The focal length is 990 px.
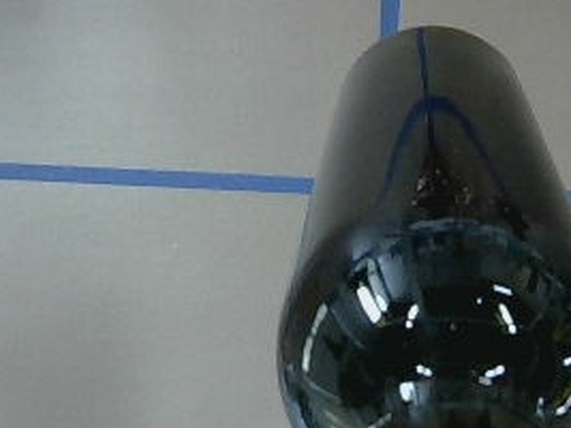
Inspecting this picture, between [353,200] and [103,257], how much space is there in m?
0.410

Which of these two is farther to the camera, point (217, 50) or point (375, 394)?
point (217, 50)

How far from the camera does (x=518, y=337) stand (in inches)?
6.67

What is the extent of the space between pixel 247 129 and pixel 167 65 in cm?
5.5

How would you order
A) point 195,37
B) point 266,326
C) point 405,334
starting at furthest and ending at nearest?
point 266,326
point 195,37
point 405,334

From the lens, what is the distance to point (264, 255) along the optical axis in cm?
57.7

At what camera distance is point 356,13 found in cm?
52.0

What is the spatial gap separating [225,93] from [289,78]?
0.036 metres

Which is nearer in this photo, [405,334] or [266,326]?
[405,334]

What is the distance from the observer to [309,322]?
0.186 meters

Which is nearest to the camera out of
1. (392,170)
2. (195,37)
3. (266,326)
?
(392,170)

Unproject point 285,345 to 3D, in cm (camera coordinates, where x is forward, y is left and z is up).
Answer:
(19.2, 0.0, -2.5)

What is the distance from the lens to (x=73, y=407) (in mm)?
630

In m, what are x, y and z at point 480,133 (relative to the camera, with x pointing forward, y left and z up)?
(0.214, -0.043, 0.018)

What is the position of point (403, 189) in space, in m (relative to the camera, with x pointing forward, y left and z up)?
(0.193, -0.023, 0.005)

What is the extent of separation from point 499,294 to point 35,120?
0.436m

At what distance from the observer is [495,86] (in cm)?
25.1

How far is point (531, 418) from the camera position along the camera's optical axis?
6.43 inches

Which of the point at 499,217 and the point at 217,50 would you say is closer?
the point at 499,217

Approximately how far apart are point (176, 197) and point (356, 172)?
368 millimetres

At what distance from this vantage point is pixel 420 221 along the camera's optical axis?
0.180m

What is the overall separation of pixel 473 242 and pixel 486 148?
3.7cm

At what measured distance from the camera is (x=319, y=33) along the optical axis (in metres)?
0.527
